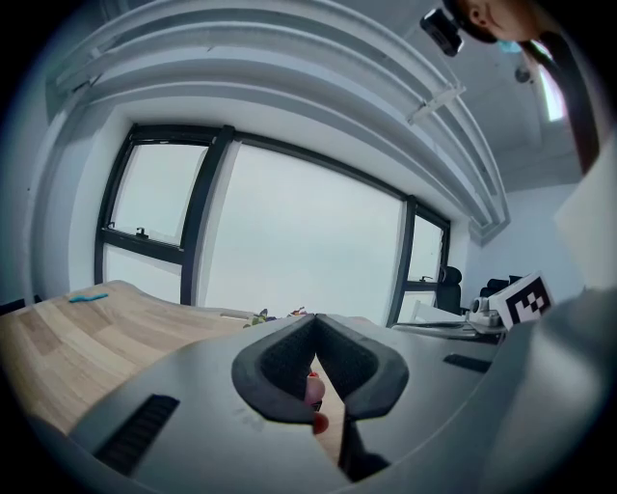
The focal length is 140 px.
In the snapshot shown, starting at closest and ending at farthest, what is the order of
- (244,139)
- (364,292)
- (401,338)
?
(401,338)
(244,139)
(364,292)

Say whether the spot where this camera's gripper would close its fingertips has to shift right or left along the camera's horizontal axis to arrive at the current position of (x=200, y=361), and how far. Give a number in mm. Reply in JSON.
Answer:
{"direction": "left", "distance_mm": 57}

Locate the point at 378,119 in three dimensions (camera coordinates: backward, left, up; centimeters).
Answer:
(-74.6, -45.6, 84.5)

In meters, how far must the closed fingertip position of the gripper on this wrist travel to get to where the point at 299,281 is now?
0.905

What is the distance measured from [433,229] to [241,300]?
2.072m

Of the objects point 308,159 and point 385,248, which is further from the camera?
point 385,248

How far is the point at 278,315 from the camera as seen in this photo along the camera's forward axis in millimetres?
946

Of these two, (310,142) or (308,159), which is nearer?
(310,142)

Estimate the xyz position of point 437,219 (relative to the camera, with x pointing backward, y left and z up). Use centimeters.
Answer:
(-137.5, -148.1, 29.1)

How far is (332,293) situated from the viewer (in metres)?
1.060

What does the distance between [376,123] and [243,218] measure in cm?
111.6

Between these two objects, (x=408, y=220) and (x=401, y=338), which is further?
(x=408, y=220)

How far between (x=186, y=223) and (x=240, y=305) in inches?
24.36

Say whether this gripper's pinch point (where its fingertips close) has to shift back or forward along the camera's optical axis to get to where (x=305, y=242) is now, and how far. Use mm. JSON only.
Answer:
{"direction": "forward", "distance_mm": 888}

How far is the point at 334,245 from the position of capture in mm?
1061

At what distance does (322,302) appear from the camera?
1039 mm

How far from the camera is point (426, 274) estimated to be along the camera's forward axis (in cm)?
140.1

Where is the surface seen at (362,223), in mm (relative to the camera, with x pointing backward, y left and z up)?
(-1136, -425, 171)

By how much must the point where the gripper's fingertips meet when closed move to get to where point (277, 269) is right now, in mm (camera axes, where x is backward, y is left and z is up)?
(-834, 231, -116)

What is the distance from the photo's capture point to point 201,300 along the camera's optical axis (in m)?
0.797

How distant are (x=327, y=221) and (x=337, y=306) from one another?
0.662 metres

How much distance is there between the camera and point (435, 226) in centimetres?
144.1

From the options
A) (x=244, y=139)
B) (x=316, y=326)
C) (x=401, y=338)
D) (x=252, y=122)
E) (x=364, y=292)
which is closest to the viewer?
(x=401, y=338)

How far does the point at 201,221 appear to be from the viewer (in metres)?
0.729

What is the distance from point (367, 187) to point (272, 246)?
36.26 inches

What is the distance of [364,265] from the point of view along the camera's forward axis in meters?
1.145

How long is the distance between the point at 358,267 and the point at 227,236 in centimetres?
98.3
